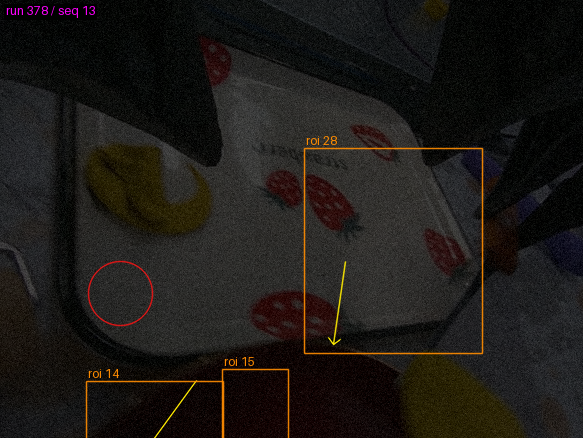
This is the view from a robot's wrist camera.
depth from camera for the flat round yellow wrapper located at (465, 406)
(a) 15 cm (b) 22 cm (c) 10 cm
(a) 15 cm

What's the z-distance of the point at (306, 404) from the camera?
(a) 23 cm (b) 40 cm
(a) 23 cm

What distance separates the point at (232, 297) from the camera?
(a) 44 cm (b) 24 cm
(b) 24 cm

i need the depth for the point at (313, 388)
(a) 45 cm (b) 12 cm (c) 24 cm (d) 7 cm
(c) 24 cm

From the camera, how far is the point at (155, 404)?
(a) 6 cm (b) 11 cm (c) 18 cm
(c) 18 cm

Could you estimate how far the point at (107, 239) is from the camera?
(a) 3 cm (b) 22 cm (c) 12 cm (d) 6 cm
(b) 22 cm

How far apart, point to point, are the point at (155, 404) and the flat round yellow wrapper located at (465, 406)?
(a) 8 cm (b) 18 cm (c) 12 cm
(c) 12 cm

